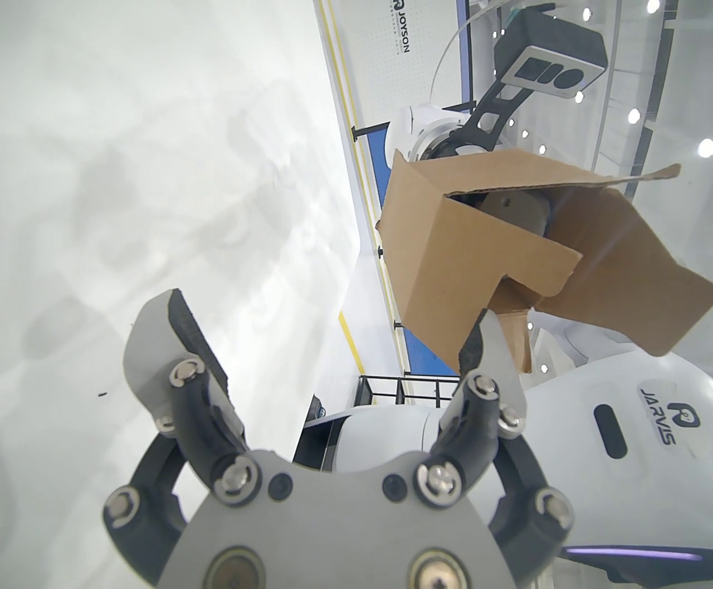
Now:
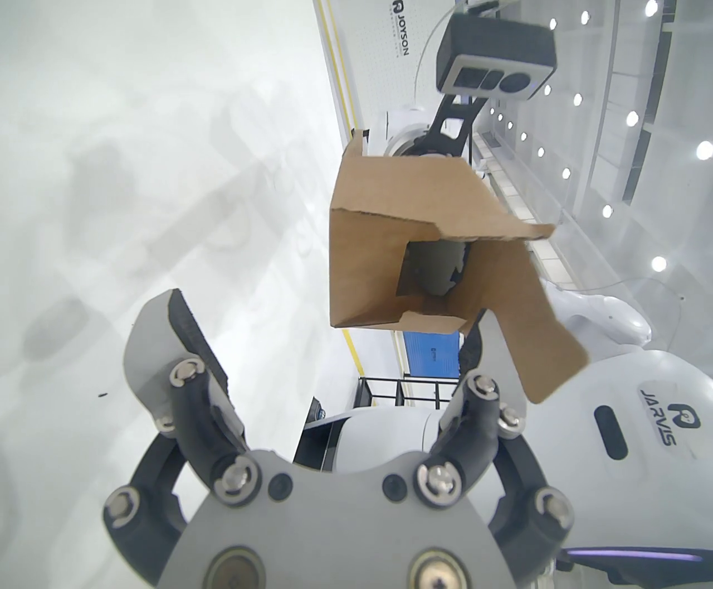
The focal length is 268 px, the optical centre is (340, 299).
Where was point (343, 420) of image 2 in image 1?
[343, 419]
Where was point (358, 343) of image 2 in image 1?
[359, 342]
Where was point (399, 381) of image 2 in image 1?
[399, 379]
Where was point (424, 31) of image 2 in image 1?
[425, 28]
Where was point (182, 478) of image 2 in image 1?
[182, 478]
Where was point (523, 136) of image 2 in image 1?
[525, 133]
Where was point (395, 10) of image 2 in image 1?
[396, 7]
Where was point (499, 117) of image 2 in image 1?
hidden
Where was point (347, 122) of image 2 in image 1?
[348, 121]
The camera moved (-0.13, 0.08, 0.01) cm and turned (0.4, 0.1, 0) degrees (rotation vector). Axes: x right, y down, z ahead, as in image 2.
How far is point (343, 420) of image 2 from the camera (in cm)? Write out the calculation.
In image 1: (343, 419)
Lens distortion: small
Without the rotation = (343, 419) rotated by (-0.4, -0.1, 0) degrees = (343, 421)
Shift in y = 421 - 420 = 1 px, too small to triangulate
Depth by eye: about 65.7 cm
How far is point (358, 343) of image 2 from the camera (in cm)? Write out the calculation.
In image 1: (359, 342)
Lens distortion: small
Without the rotation = (359, 342) rotated by (-0.4, -0.1, 0) degrees = (359, 344)
Shift in x = 359 - 358 = 1 px, too small to triangulate
Depth by eye: about 259.4 cm
